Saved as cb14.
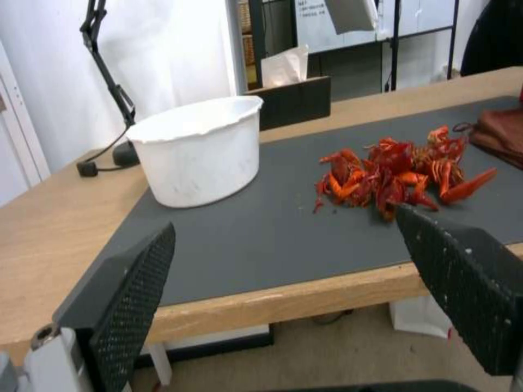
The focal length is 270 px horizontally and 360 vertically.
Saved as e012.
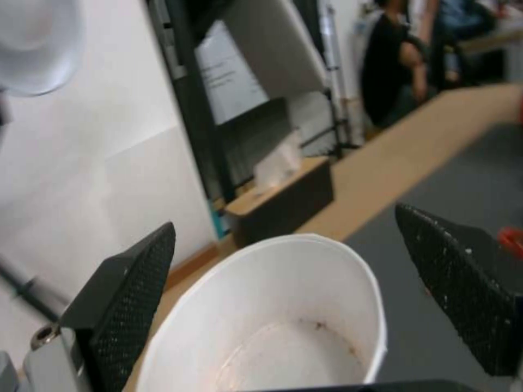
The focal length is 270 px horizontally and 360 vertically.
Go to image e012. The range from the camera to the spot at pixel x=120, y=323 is 8.1 cm.
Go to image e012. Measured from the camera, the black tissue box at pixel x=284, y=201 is 51.7 cm away.
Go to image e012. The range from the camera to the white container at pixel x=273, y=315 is 34.6 cm.
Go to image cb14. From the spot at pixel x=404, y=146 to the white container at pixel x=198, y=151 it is 27.3 cm.
